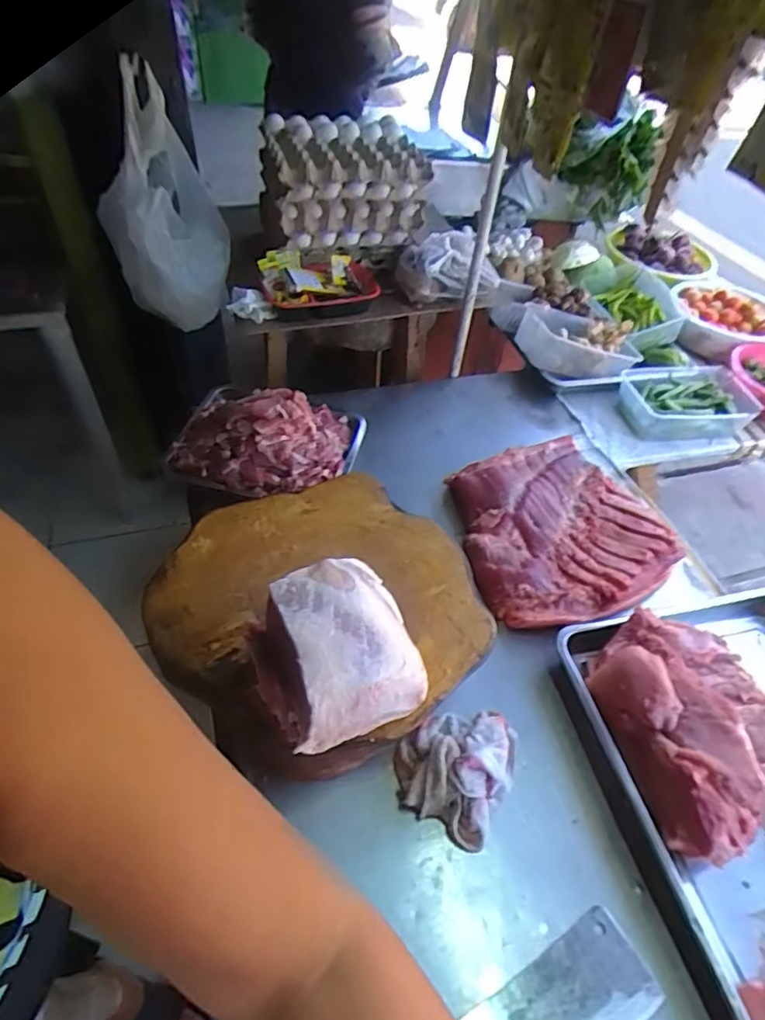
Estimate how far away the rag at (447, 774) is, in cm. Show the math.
Edges: (477, 713), (477, 852)
Actual size ≈ 16.8 cm
Size in pixels = 852 - 713 = 139 px
Focal length ≈ 580 px
Distance from the camera = focal length · actual size / size in pixels = 580 · 16.8 / 139 = 70.1 cm
